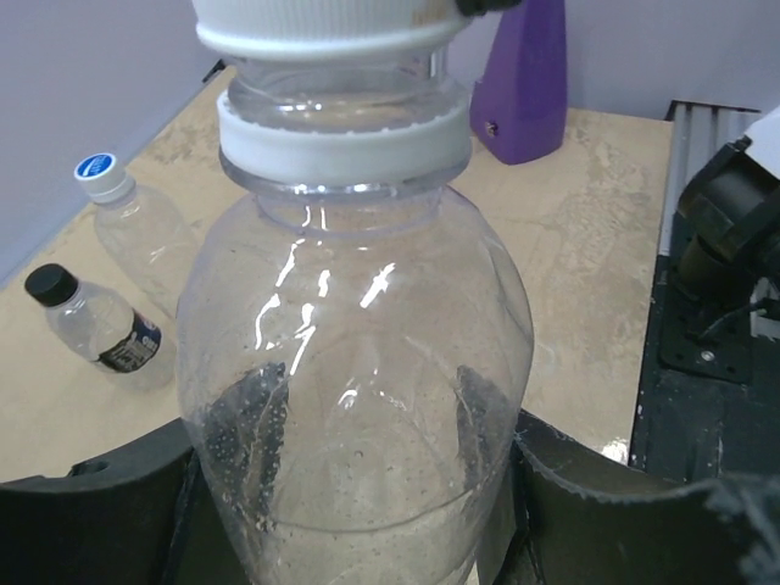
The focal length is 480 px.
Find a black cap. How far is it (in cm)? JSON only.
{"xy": [50, 285], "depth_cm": 34.5}
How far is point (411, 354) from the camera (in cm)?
6.3
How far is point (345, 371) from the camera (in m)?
0.061
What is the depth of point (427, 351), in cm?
6.4
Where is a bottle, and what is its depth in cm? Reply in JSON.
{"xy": [141, 228], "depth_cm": 35.7}
